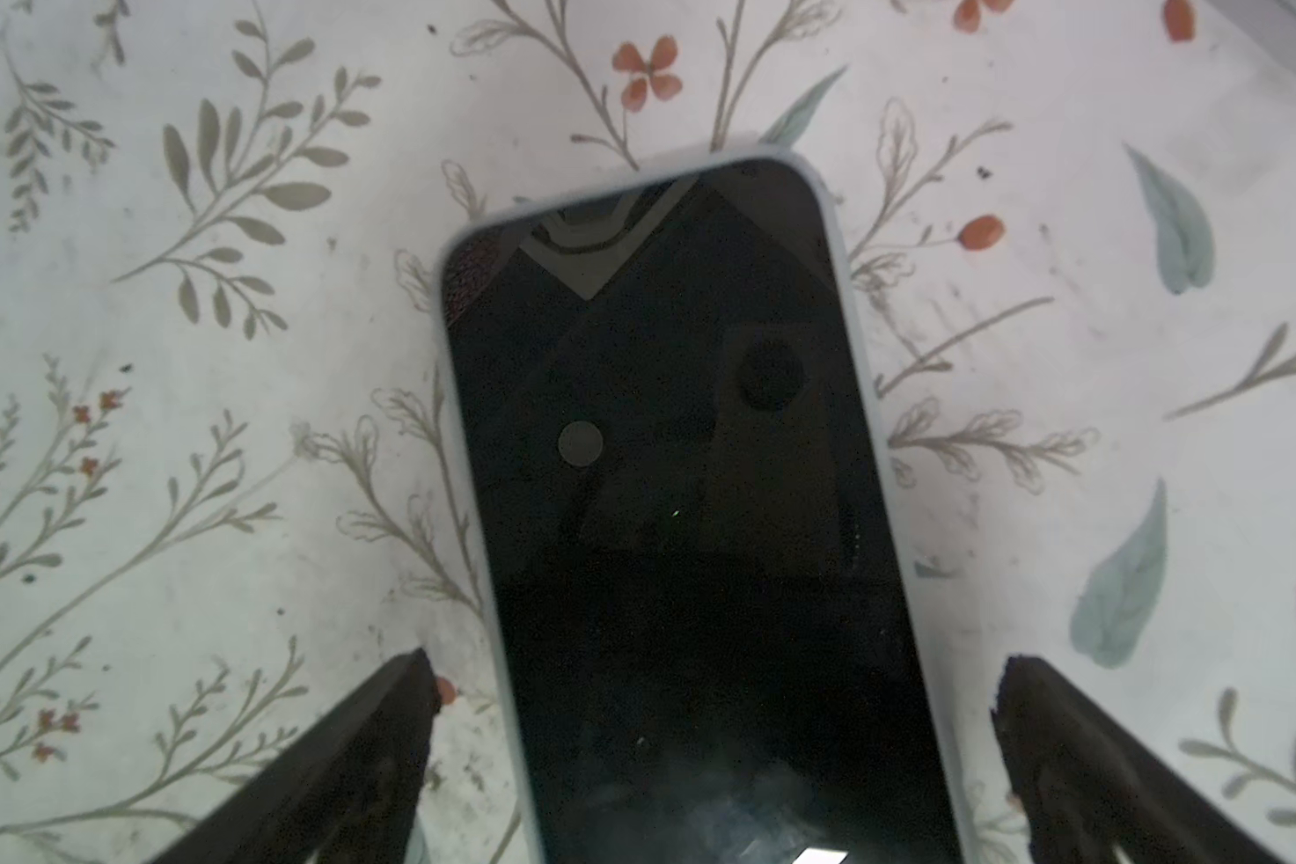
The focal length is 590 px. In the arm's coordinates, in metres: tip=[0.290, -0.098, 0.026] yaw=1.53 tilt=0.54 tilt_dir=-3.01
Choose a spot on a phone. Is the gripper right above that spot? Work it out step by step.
Phone: at (729, 759)
Where the gripper would land: (730, 660)
Error right in the image: about 0.000 m
Error up in the image: about -0.016 m
Image right, in the arm's axes = (cos(yaw), sin(yaw)) = (cos(1.53), sin(1.53)) = (0.041, 0.999)
Image up, in the arm's axes = (-sin(yaw), cos(yaw)) = (-0.999, 0.041)
Move = error right * image right + error up * image up = 0.000 * (0.041, 0.999) + (-0.016) * (-0.999, 0.041) = (0.016, -0.001) m
Goal = tip + move = (0.290, -0.098) + (0.016, -0.001) = (0.306, -0.099) m
Length of the move = sqrt(0.016^2 + (-0.001)^2) = 0.016 m
Lined up (within 0.02 m)? 0.016 < 0.02, so yes
